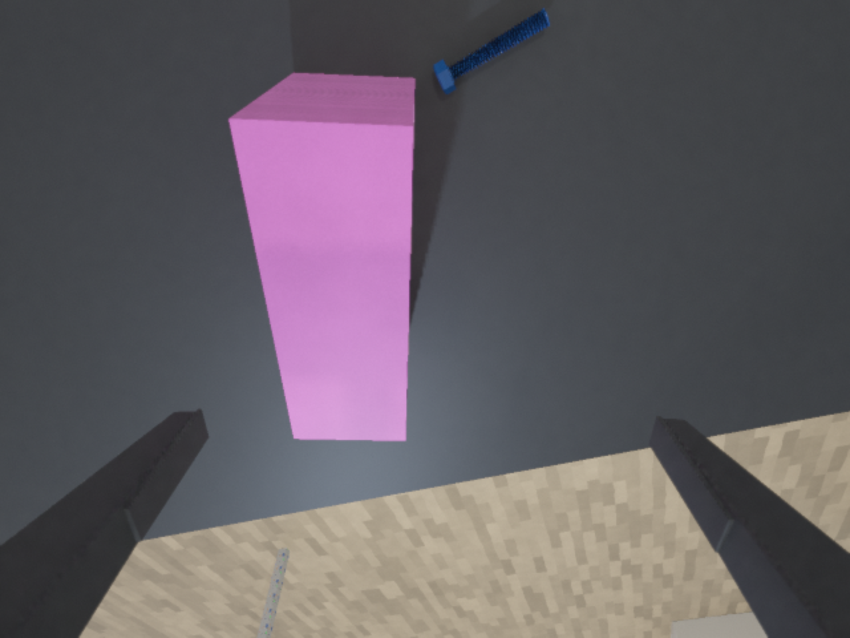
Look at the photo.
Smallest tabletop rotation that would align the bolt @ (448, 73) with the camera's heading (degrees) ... 63
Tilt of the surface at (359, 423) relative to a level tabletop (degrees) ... 0
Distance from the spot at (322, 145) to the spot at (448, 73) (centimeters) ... 7
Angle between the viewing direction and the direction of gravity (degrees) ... 37
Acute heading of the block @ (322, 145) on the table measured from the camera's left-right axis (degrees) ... 88
